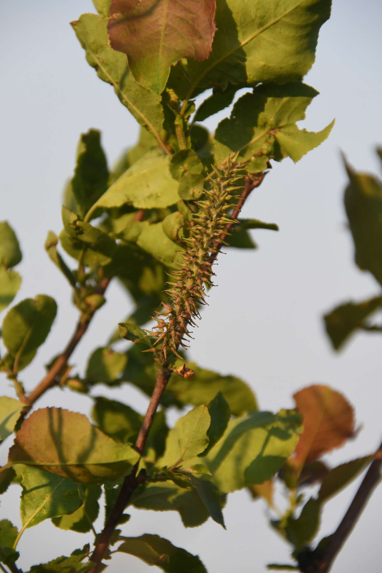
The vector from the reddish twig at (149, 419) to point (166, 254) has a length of 5.8 cm.
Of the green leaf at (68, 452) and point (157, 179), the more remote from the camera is point (157, 179).
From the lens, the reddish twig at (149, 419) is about 21.7 cm away.
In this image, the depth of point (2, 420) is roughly 24.8 cm.
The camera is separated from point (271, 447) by 24.2 cm.
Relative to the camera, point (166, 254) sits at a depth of 24.8 cm.
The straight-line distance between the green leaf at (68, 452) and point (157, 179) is 9.3 cm.
